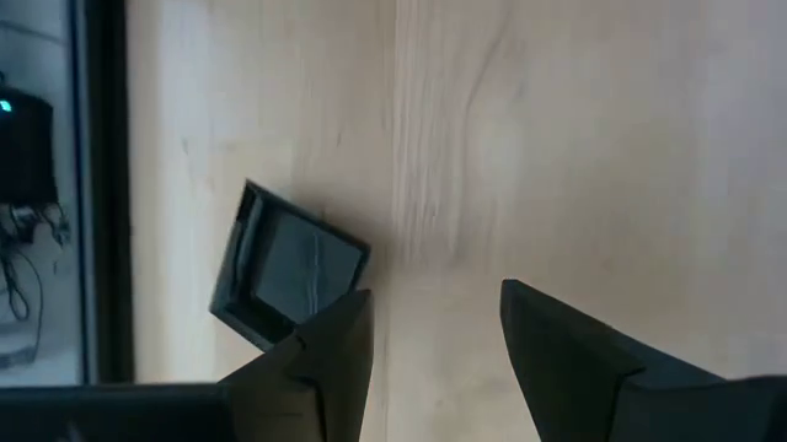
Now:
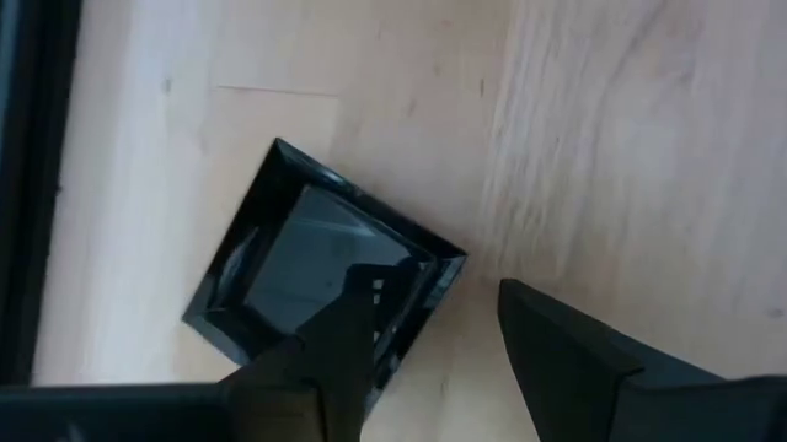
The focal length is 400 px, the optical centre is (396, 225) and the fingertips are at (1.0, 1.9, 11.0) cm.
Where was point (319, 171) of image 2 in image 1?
[280, 200]
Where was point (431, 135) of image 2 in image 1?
[354, 160]
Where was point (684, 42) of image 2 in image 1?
[514, 64]
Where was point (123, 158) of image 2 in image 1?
[165, 201]
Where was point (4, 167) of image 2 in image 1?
[97, 217]
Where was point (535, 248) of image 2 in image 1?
[433, 234]
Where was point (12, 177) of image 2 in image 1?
[103, 223]
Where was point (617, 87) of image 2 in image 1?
[474, 111]
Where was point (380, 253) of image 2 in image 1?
[335, 249]
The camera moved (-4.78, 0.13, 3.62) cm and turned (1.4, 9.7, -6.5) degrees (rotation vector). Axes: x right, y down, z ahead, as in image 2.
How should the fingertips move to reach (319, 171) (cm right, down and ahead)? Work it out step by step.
Match in image 1: (280, 200)
Lens distortion: small
Without the rotation = (280, 200) rotated by (-1.4, -9.7, 6.5) degrees = (206, 191)
Disparity in x = 206 - 319 = -113 px
Pixels from centre = 206 - 396 = -190 px
Depth = (focal length * move right - pixels from centre * move ahead) / disparity = (400 * (-4.78) - (-190) * 3.62) / (-113) = (-1912 - (-687.8)) / (-113) = -1224.2 / (-113) = 10.8 cm
Right of the camera = (x - centre x) * depth / focal length = (319 - 396) * 10.8 / 400 = -2.1 cm
Down from the camera = (y - centre y) * depth / focal length = (171 - 225) * 10.8 / 400 = -1.5 cm
Offset = (right, down, depth) - fingertips = (-2.1, -1.5, 10.8) - (1.0, 1.9, 11.0) = (-3.1, -3.4, -0.2) cm
Is that point where the fingertips would close? no
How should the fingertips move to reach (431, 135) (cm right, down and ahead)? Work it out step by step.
Match in image 1: (354, 160)
Lens distortion: small
Without the rotation = (354, 160) rotated by (-1.4, -9.7, 6.5) degrees = (291, 160)
Disparity in x = 291 - 431 = -140 px
Pixels from centre = 291 - 396 = -105 px
Depth = (focal length * move right - pixels from centre * move ahead) / disparity = (400 * (-4.78) - (-105) * 3.62) / (-140) = (-1912 - (-380.1)) / (-140) = -1531.9 / (-140) = 10.9 cm
Right of the camera = (x - centre x) * depth / focal length = (431 - 396) * 10.9 / 400 = 1.0 cm
Down from the camera = (y - centre y) * depth / focal length = (135 - 225) * 10.9 / 400 = -2.5 cm
Offset = (right, down, depth) - fingertips = (1.0, -2.5, 10.9) - (1.0, 1.9, 11.0) = (0.0, -4.4, -0.1) cm
Is that point where the fingertips would close? no
